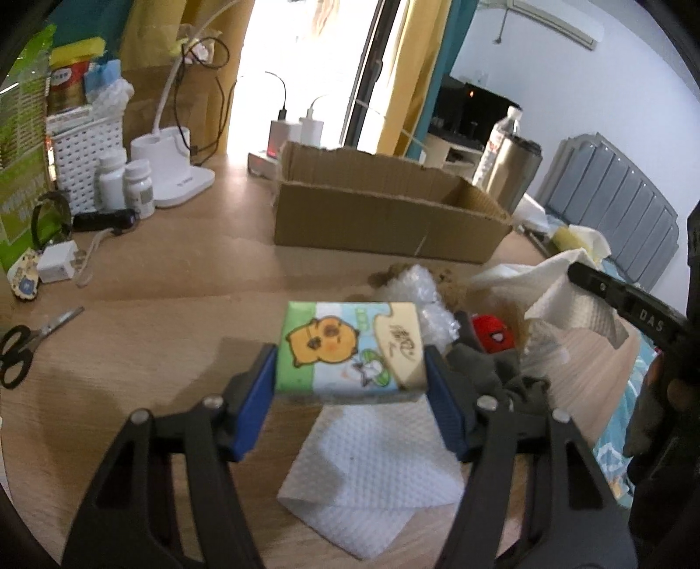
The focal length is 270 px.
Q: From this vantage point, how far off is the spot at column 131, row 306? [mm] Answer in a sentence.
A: Measured from the camera, the spot at column 131, row 306 is 154 millimeters away.
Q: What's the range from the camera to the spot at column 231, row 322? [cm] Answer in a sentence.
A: The z-distance from the camera to the spot at column 231, row 322 is 17.4 centimeters.
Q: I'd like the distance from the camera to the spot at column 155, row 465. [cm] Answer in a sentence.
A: The spot at column 155, row 465 has a depth from the camera of 4.7 centimeters.
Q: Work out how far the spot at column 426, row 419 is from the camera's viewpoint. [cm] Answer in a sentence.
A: The range from the camera to the spot at column 426, row 419 is 14.6 centimeters.
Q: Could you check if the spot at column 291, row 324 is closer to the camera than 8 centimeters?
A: No
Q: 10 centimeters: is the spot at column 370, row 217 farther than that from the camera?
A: Yes
